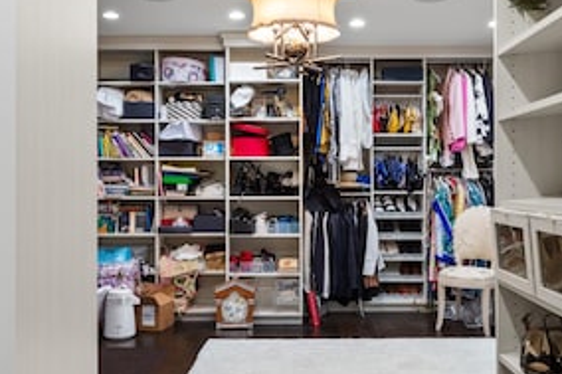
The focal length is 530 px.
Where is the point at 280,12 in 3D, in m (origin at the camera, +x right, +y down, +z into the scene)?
(0.00, -0.94, 2.86)

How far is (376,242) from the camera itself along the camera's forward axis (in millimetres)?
4681

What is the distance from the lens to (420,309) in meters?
4.86

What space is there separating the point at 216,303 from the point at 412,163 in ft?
7.08

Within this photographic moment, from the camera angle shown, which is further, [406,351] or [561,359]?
[406,351]

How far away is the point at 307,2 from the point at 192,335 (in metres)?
2.69

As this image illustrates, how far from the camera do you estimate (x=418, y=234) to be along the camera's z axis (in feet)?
16.0

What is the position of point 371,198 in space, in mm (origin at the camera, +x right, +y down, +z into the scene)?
(824, 105, 4822)

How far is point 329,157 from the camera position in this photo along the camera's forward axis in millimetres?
4686

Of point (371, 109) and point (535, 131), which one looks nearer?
point (535, 131)

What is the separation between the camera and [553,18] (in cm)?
126

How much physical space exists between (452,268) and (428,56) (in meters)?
1.90

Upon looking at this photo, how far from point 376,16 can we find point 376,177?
4.88 feet

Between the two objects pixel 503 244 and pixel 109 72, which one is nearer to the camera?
pixel 503 244

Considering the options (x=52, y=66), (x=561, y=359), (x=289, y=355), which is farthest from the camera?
(x=289, y=355)

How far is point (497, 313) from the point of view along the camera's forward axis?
163cm

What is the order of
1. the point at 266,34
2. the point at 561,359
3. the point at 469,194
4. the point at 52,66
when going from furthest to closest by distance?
the point at 469,194 → the point at 266,34 → the point at 561,359 → the point at 52,66

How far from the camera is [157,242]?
15.5 ft

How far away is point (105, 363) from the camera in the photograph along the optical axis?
356 centimetres

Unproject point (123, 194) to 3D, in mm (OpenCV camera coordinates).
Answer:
(-1379, 67, 4720)

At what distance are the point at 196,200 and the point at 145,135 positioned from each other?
75 centimetres

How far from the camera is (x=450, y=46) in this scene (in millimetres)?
4735

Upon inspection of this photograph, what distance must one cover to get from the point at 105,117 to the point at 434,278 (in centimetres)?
319
